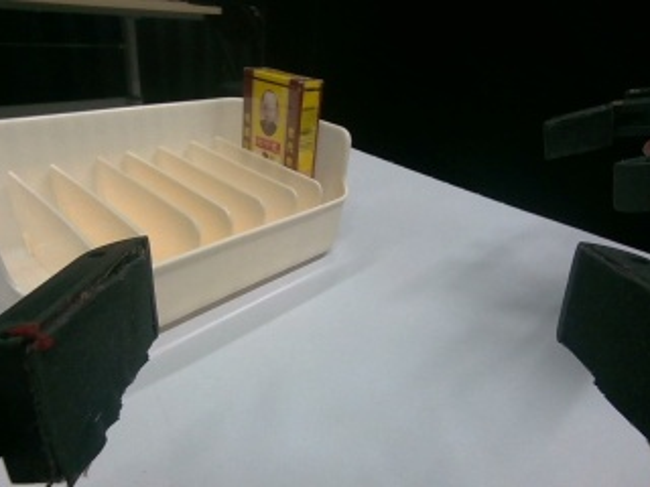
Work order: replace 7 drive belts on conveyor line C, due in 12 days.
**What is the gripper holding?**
Nothing

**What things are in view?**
A cream tray with dividers, a small yellow and brown box, a white surface and dark gripper fingers are in view.

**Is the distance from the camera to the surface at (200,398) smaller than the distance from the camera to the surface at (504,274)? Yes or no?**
yes

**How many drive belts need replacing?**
The work order calls for 7 drive belts to be replaced.

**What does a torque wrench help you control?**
It helps you control how tightly a bolt or nut is turned.

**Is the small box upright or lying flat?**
The small box is standing upright.

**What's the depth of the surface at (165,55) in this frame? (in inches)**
86.1 in

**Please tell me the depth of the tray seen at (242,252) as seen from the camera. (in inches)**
10.4 in

